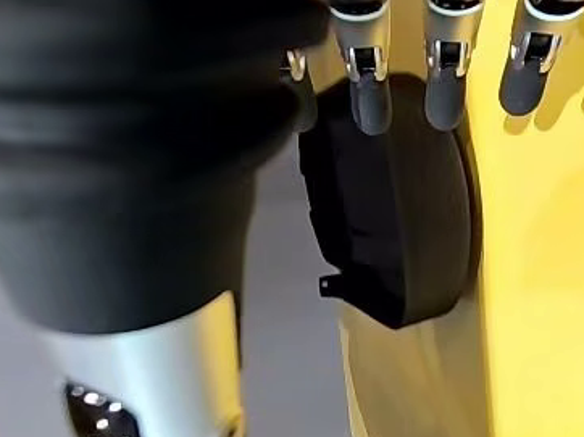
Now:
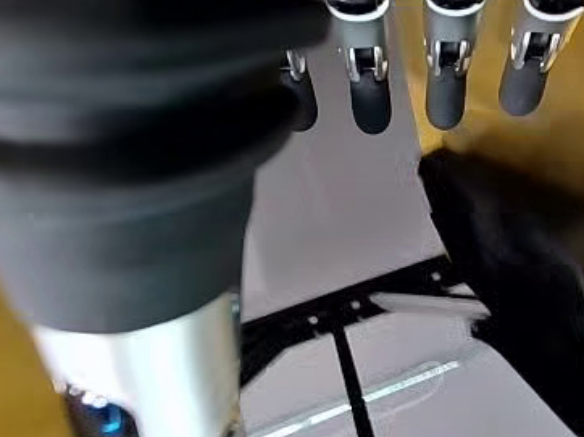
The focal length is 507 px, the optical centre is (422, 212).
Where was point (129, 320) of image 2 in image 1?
on the gripper
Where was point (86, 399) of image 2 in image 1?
on the gripper
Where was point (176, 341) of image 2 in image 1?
on the gripper
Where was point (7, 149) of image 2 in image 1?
on the gripper
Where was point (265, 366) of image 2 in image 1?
out of view
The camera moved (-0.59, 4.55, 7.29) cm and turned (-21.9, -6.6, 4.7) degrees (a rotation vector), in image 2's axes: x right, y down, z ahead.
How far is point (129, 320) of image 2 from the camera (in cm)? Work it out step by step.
Same point in image 1: it moves with the camera, so can't triangulate
Depth by eye ≈ 6.1 cm
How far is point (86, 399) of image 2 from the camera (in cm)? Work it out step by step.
Same point in image 1: it moves with the camera, so can't triangulate
Depth by eye ≈ 6.9 cm
